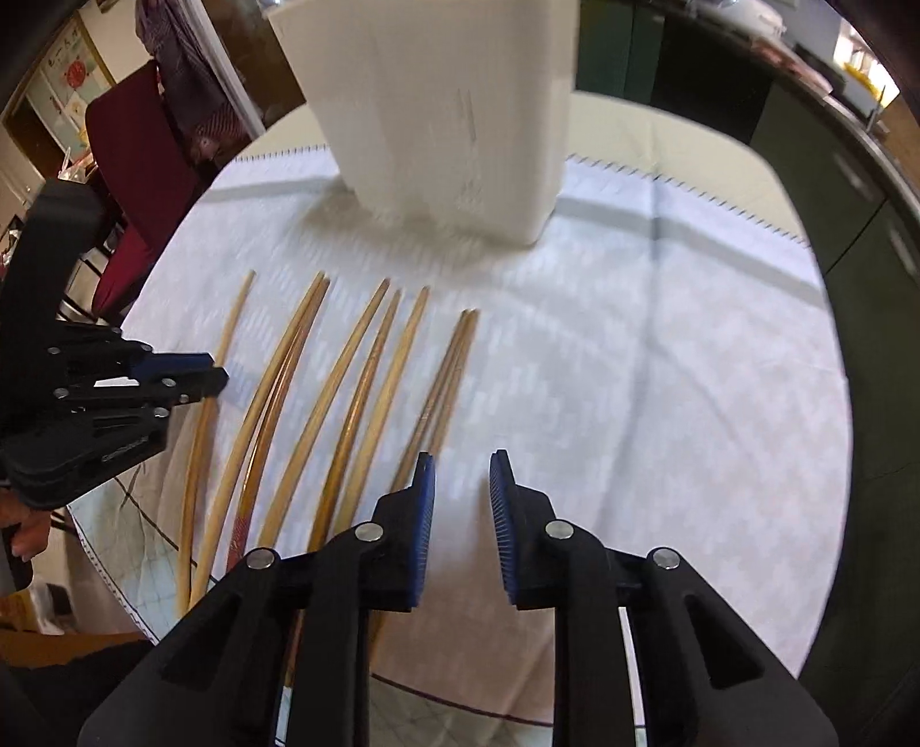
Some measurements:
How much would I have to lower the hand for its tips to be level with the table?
About 2.2 cm
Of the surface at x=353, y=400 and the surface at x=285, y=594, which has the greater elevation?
The surface at x=285, y=594
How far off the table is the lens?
About 15.4 cm
